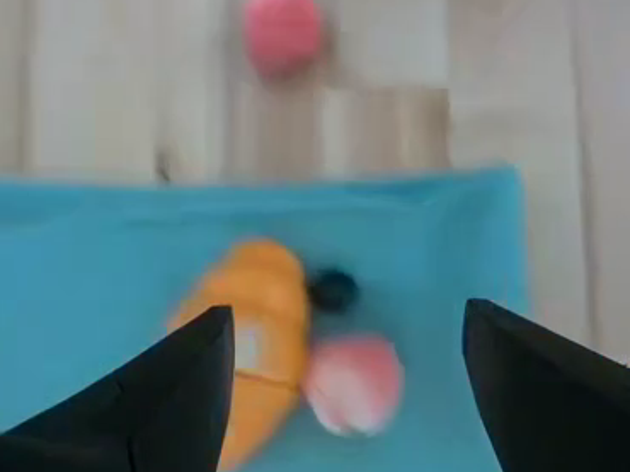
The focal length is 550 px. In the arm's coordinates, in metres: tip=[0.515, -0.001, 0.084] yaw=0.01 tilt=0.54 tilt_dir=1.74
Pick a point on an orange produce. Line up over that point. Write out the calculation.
Orange produce: pixel (254, 351)
Going straight down, the gripper lands at: (347, 329)
Offset right in the image ≈ -0.025 m
Offset up in the image ≈ -0.007 m
Image right, in the arm's axes = (cos(yaw), sin(yaw)) = (cos(0.01), sin(0.01)) = (1.000, 0.010)
Image up, in the arm's axes = (-sin(yaw), cos(yaw)) = (-0.010, 1.000)
Move = offset right · image right + offset up · image up = -0.025 · (1.000, 0.010) + (-0.007) · (-0.010, 1.000) = (-0.025, -0.007) m
Target = tip + move = (0.515, -0.001) + (-0.025, -0.007) = (0.490, -0.008) m
Length of the move = √((-0.025)² + (-0.007)²) = 0.026 m
Lined up before moving (within 0.02 m)? 0.026 ≥ 0.02, so no
